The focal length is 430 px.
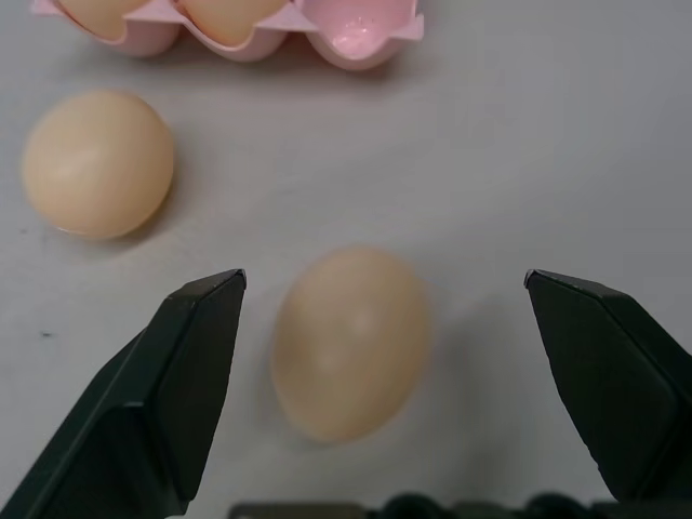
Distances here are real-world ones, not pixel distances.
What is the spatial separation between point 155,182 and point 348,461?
0.321 feet

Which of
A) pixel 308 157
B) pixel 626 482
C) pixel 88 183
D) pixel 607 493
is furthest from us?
pixel 308 157

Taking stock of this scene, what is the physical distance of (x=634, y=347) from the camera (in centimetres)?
6.7

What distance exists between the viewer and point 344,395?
9.7 centimetres

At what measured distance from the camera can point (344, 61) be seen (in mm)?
153

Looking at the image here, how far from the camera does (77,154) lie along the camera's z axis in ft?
0.371

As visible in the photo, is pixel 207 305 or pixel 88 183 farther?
pixel 88 183

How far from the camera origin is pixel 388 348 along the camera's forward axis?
0.328 feet

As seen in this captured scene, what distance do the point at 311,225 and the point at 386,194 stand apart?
0.027 m

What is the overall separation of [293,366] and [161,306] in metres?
0.036

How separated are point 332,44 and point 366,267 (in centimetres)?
8.8

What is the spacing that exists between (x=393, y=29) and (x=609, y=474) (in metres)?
0.148

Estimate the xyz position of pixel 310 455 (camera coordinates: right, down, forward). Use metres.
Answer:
(-0.008, 0.046, 0.100)

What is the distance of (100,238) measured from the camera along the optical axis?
127mm

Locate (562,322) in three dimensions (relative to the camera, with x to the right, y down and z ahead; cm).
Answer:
(4.5, 1.3, 8.8)

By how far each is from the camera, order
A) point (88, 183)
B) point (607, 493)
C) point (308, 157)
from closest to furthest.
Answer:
point (607, 493) → point (88, 183) → point (308, 157)

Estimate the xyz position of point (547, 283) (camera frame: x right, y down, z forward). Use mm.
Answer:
(44, 5, 94)

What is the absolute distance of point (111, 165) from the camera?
11.8cm

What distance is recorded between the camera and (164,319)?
0.071m

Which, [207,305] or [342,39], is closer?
[207,305]

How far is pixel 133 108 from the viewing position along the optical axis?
12.3cm

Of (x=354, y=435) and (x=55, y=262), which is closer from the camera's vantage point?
(x=354, y=435)
